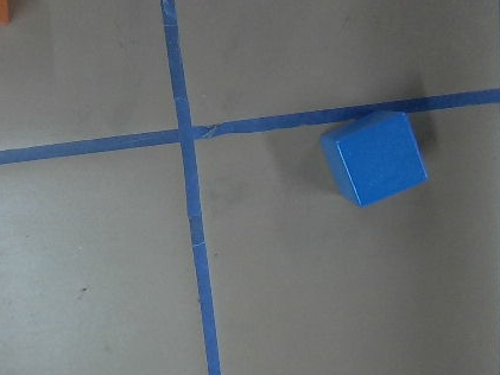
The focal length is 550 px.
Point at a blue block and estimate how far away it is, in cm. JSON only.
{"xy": [372, 154], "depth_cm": 36.2}
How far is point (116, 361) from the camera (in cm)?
44.6
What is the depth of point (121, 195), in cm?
41.6
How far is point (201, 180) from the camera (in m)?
0.415
